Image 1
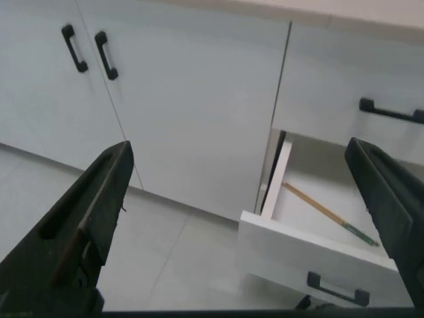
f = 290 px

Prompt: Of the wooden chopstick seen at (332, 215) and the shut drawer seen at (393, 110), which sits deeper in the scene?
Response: wooden chopstick

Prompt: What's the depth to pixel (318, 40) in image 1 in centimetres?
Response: 39.9

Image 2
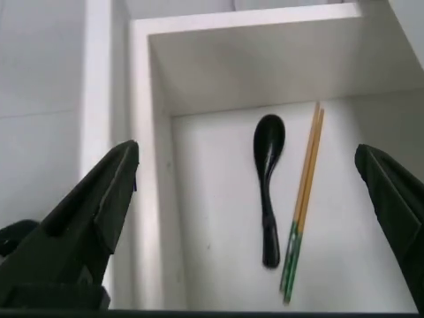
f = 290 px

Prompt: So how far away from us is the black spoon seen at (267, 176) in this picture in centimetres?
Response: 32.9

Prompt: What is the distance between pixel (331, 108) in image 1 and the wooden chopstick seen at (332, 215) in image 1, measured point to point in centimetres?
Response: 26.7

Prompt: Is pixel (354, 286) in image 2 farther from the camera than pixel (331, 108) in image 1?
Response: Nope.

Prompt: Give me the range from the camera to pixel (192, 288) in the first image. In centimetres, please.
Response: 86.1

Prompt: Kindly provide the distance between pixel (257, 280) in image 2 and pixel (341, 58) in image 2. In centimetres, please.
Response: 25.6

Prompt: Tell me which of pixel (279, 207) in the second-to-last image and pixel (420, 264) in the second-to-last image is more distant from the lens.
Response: pixel (279, 207) in the second-to-last image

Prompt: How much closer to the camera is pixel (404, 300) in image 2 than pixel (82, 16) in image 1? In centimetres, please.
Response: 23.4

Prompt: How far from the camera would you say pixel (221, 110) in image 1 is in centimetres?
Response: 56.1

